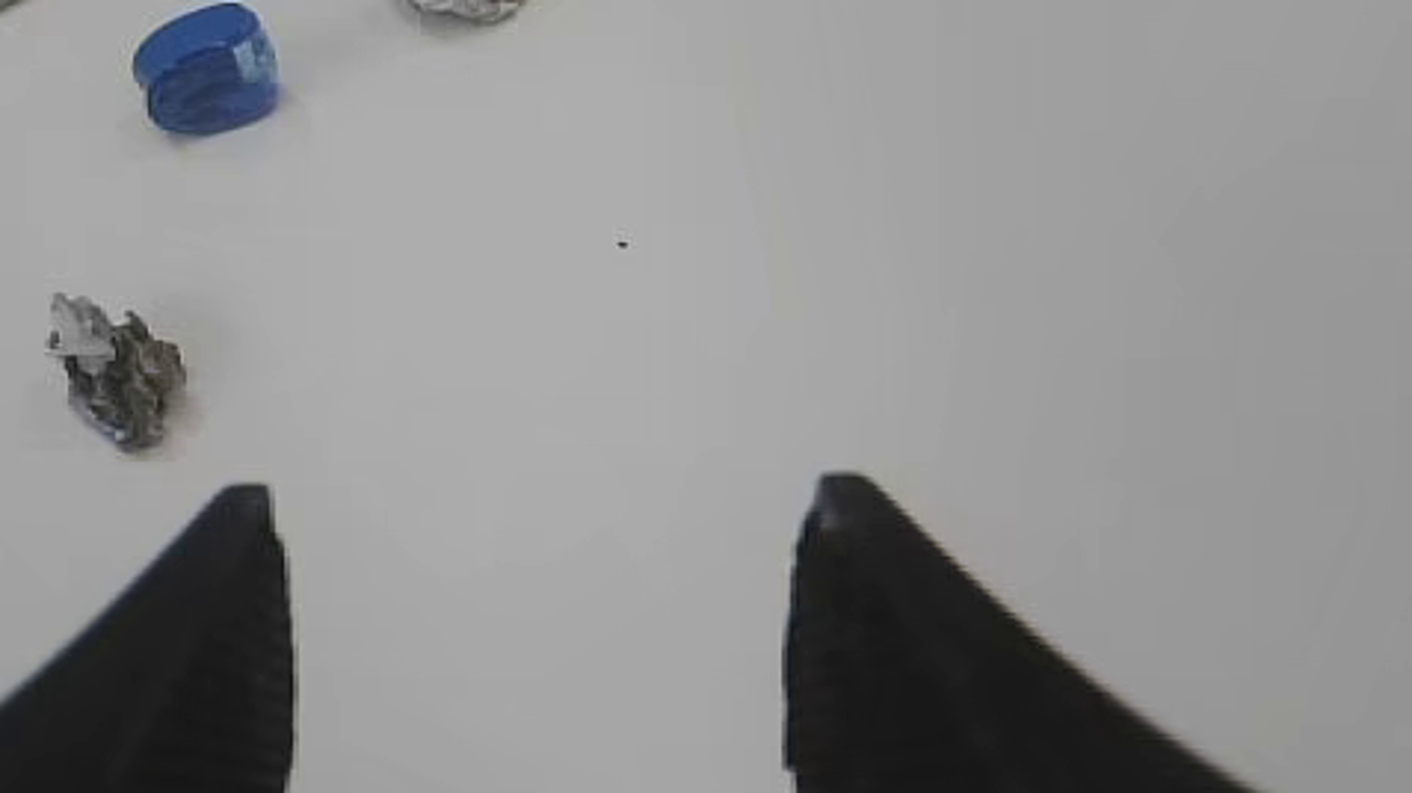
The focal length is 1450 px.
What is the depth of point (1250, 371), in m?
0.394
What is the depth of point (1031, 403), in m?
0.388
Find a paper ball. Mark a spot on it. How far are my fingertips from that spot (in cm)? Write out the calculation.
Where the fingertips would meet: pixel (534, 520), depth ≈ 12.1 cm
Paper ball: pixel (119, 371), depth ≈ 36.9 cm
Ahead = object depth - fingertip depth = 36.9 - 12.1 = 24.8 cm
Right of the fingertips ≈ -10.7 cm
Down from the fingertips ≈ 1.4 cm
Total distance = √(ahead² + right² + down²) = √(24.8² + (-10.7)² + 1.4²) = 27.0 cm
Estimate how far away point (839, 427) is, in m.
0.383
